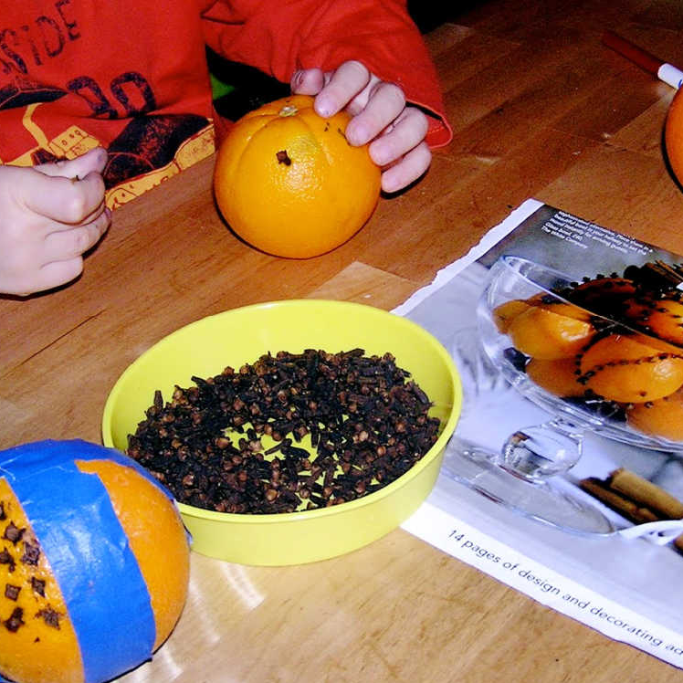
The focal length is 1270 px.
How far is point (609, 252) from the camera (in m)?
0.582
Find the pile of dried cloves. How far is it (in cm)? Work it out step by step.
Pixel: (287, 433)
Edge pixels: (127, 452), (436, 417)
Size in pixels = sqrt((436 - 127)^2 + (452 - 417)^2) = 311 px
True size: about 12.1 cm
Distance from the camera = focal length * true size / size in pixels = 1270 * 12.1 / 311 = 49.4 cm
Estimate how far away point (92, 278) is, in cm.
60.0
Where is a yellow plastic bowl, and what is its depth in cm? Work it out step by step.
Pixel: (293, 336)
Edge pixels: (112, 389), (445, 445)
Size in pixels = sqrt((445 - 112)^2 + (445 - 389)^2) = 338 px
True size: about 13.5 cm
Distance from the camera = focal length * true size / size in pixels = 1270 * 13.5 / 338 = 50.7 cm
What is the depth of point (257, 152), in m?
0.556
